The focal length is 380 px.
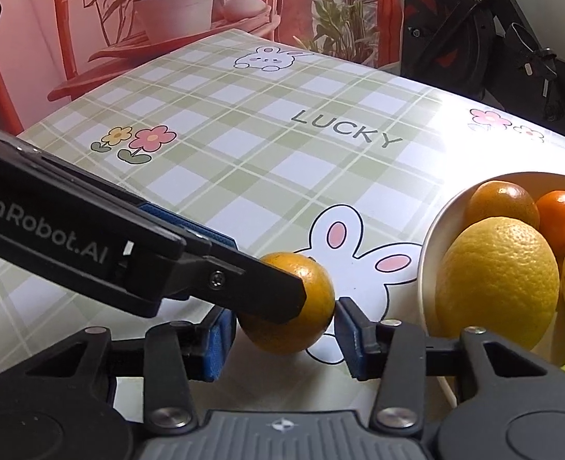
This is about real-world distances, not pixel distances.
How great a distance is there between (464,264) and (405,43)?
1.158 m

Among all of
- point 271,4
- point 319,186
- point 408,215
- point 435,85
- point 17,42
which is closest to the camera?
point 408,215

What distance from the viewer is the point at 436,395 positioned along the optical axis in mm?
139

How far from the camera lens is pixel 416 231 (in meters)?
0.211

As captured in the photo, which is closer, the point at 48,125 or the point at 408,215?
the point at 408,215

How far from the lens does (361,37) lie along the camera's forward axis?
2.925ft

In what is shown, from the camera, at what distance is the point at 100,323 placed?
182 mm

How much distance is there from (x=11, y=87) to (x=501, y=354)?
2.149 ft

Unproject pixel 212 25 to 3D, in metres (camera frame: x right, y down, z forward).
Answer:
(-0.118, -0.341, 0.577)

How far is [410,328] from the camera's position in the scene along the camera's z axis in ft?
0.313

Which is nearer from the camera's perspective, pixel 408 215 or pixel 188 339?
pixel 188 339

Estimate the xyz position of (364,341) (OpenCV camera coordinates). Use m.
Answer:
(0.022, 0.030, 0.100)

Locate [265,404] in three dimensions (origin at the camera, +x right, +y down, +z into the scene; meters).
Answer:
(-0.007, 0.073, 0.150)

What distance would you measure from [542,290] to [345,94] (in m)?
0.265

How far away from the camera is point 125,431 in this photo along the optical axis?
0.171ft

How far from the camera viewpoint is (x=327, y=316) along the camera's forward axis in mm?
134

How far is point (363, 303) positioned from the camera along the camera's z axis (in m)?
0.182

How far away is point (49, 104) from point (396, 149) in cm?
54.3

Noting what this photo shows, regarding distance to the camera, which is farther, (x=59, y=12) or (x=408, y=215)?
(x=59, y=12)

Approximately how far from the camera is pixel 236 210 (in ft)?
0.767

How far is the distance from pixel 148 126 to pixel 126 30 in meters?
0.331

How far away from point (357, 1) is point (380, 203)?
828mm

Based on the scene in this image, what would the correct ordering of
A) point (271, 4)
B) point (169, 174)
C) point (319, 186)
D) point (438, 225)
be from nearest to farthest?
point (438, 225) < point (319, 186) < point (169, 174) < point (271, 4)
